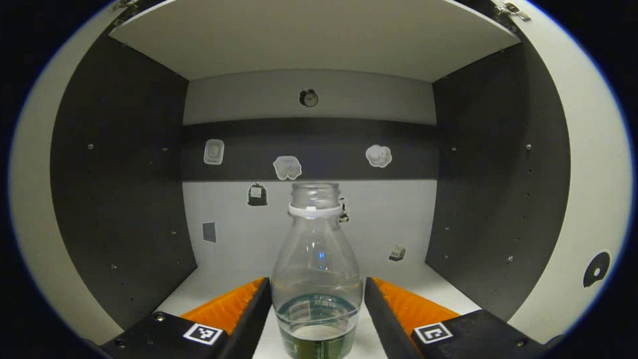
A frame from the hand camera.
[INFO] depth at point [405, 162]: 0.34 m
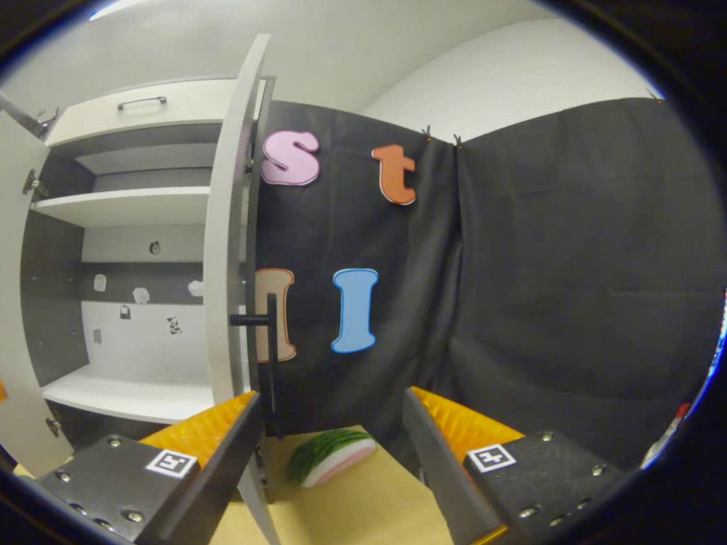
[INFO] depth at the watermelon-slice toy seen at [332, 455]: 0.57 m
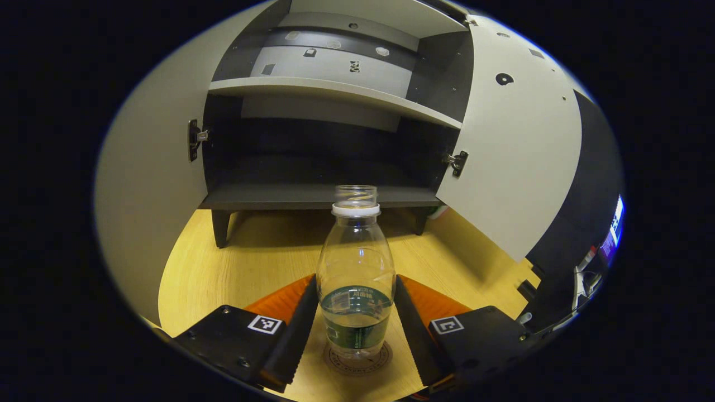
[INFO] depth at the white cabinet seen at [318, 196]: 0.25 m
